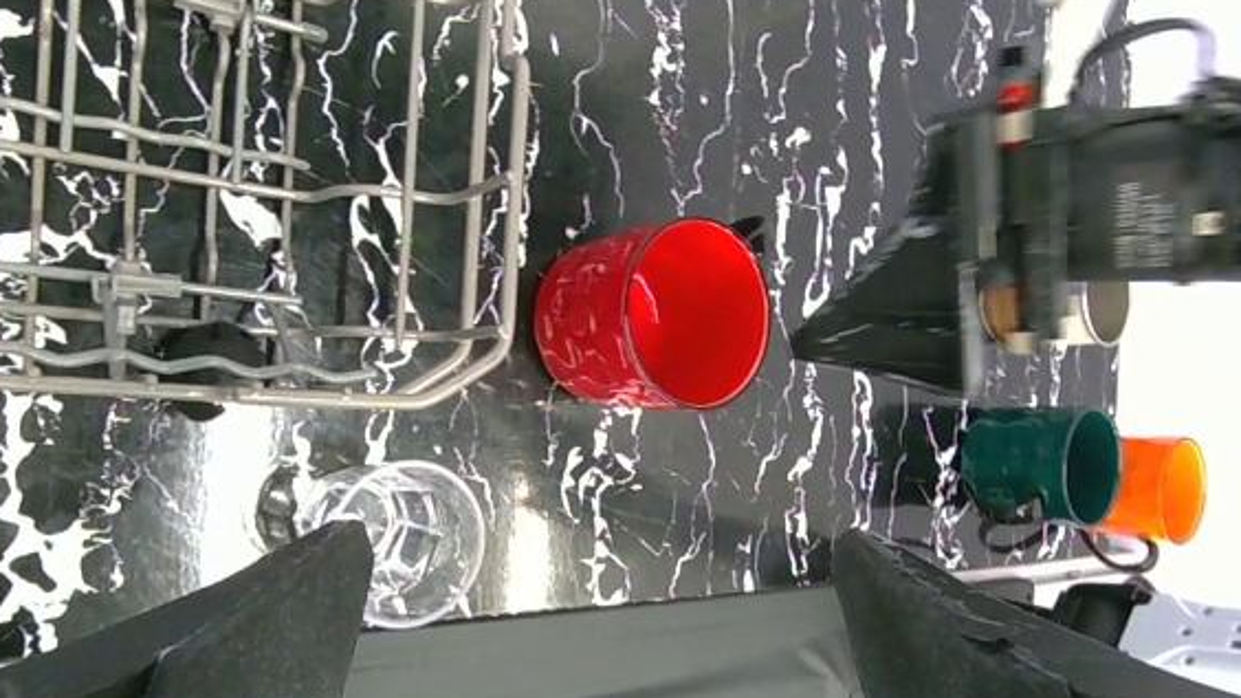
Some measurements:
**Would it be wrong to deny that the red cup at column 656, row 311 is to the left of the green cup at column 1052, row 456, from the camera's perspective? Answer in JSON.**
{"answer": "yes"}

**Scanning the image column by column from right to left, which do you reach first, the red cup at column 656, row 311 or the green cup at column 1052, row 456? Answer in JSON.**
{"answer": "the green cup"}

